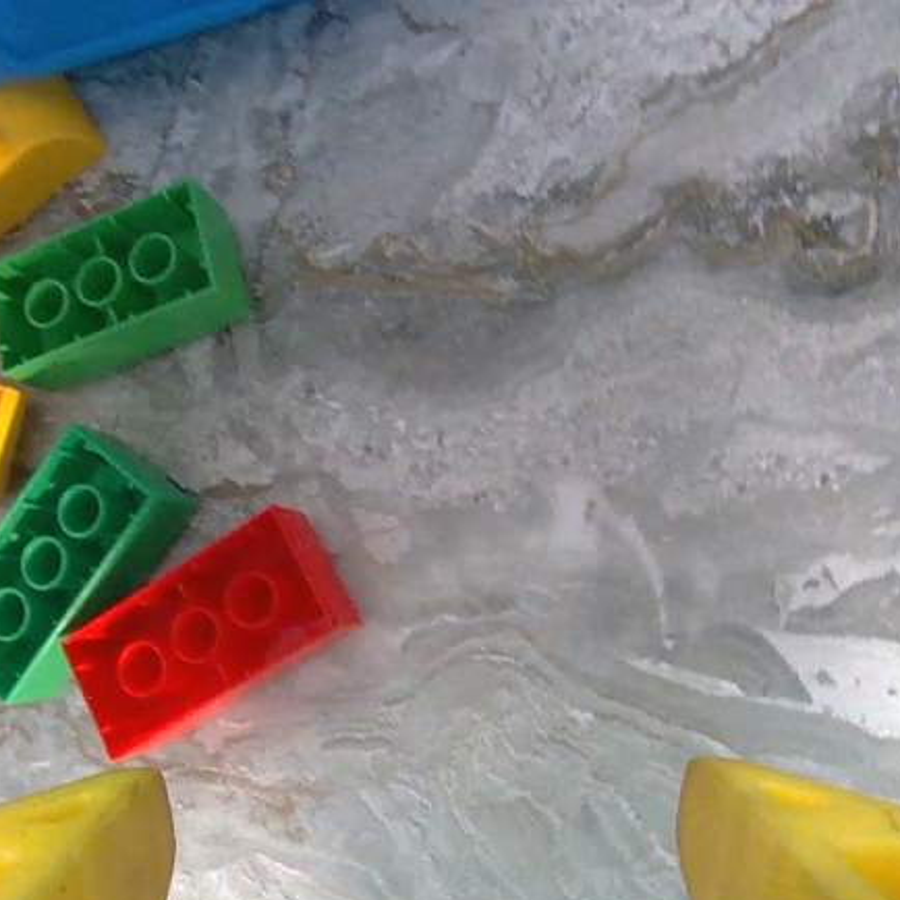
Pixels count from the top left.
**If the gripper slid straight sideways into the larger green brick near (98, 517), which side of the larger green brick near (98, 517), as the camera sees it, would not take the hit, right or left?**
left

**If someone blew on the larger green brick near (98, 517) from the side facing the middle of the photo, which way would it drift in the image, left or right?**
left

